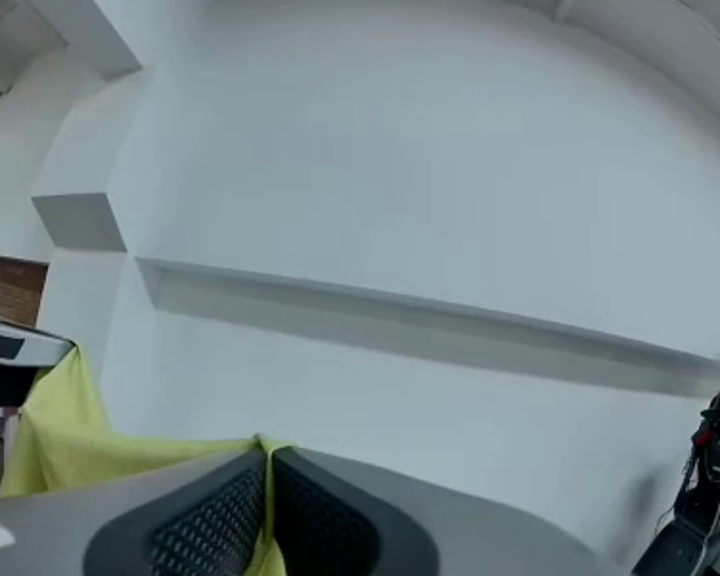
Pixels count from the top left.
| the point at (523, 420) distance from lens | 87.3 centimeters |
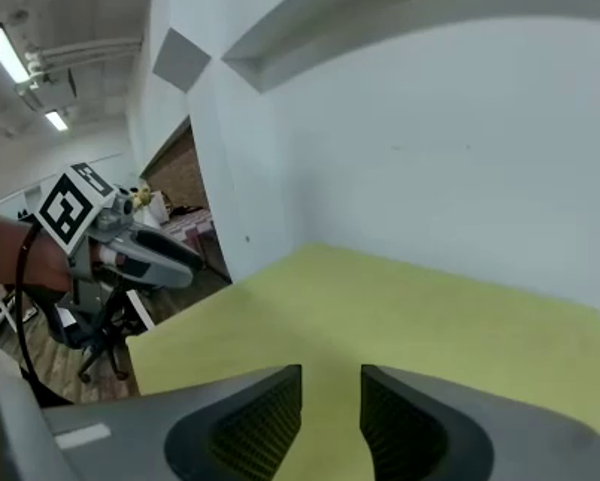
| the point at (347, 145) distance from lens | 65.4 centimeters |
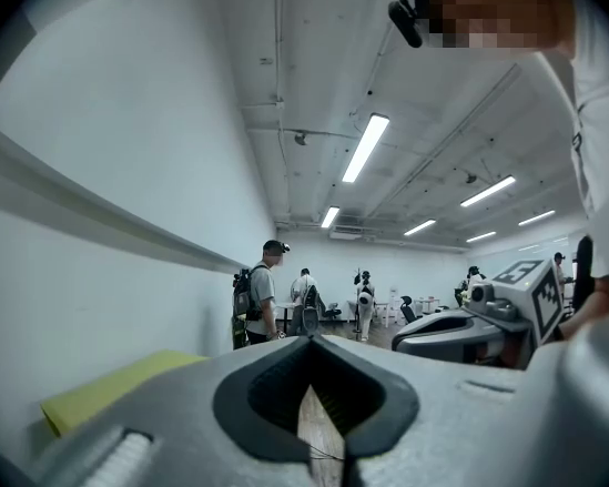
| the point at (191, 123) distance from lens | 86.8 centimeters |
